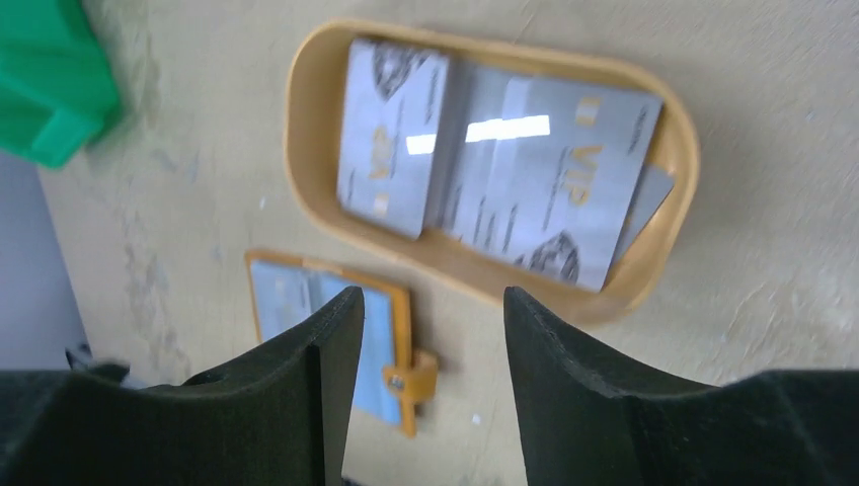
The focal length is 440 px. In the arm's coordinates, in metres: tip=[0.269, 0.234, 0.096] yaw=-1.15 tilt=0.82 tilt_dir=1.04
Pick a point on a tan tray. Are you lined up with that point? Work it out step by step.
Tan tray: at (475, 273)
Going straight down, the gripper lands at: (518, 248)
Offset right in the picture ≈ -0.013 m
Offset up in the picture ≈ -0.010 m
Picture right, in the arm's axes = (cos(yaw), sin(yaw)) = (cos(-1.15), sin(-1.15)) = (0.408, -0.913)
Picture up, in the arm's axes = (-sin(yaw), cos(yaw)) = (0.913, 0.408)
Move = offset right × picture right + offset up × picture up = -0.013 × (0.408, -0.913) + (-0.010) × (0.913, 0.408) = (-0.014, 0.008) m
New position = tip + move = (0.269, 0.234) + (-0.014, 0.008) = (0.255, 0.242) m
Distance to move = √((-0.014)² + 0.008²) = 0.016 m
Lined up (within 0.02 m)? 0.016 < 0.02, so yes
